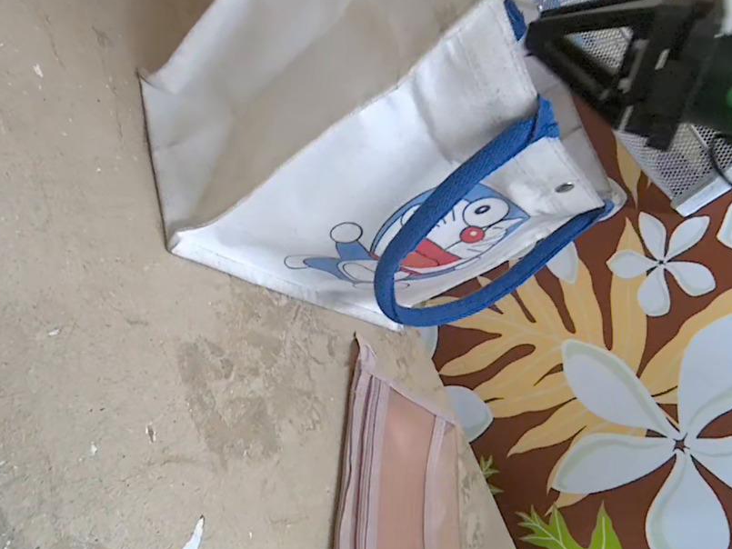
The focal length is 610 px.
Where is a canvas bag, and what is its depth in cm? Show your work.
Pixel: (365, 166)
Endpoints: (163, 214), (517, 11)
Span in pixels = √((517 − 163)² + (214 − 11)²) = 408 px
Real span ≈ 24.2 cm
Distance from the camera = focal length × real span / span in pixels = 610 × 24.2 / 408 = 36.2 cm
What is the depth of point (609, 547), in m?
0.680
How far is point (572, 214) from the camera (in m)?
0.437
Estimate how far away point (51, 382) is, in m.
0.295
